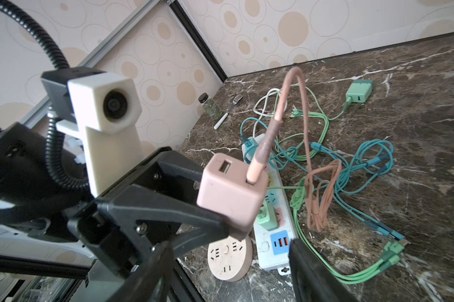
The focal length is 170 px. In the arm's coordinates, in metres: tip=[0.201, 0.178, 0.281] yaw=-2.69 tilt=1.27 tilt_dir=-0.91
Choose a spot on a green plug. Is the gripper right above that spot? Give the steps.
Green plug: pixel (266, 217)
Where the gripper would land: (327, 292)
Offset right in the image ~ -0.053 m
Offset up in the image ~ 0.096 m
Image right, in the arm's axes = (cos(yaw), sin(yaw)) = (cos(-2.69), sin(-2.69)) = (-0.900, -0.436)
Image up, in the arm's axes = (-sin(yaw), cos(yaw)) = (0.436, -0.900)
Move = offset right * image right + offset up * image up = -0.053 * (-0.900, -0.436) + 0.096 * (0.436, -0.900) = (0.090, -0.063) m
Target = tip + move = (0.201, 0.178) + (0.090, -0.063) = (0.291, 0.115) m
Length of the move = sqrt(0.090**2 + (-0.063)**2) = 0.110 m
Lined up (within 0.02 m)? 0.110 >= 0.02, so no
